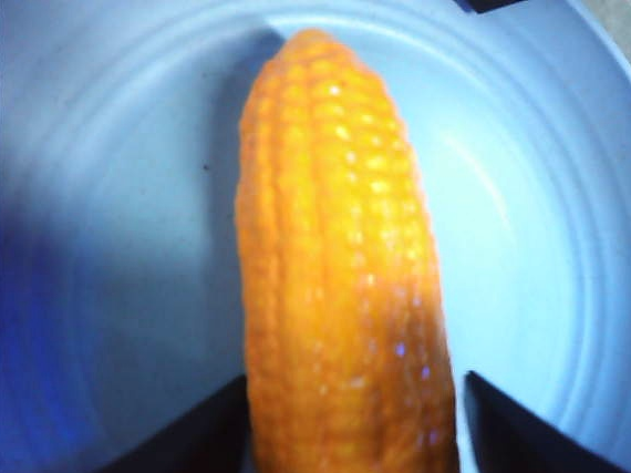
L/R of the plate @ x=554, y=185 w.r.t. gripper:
right
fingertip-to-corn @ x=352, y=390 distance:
2.1 cm
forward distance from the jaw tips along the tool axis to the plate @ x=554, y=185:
8.1 cm
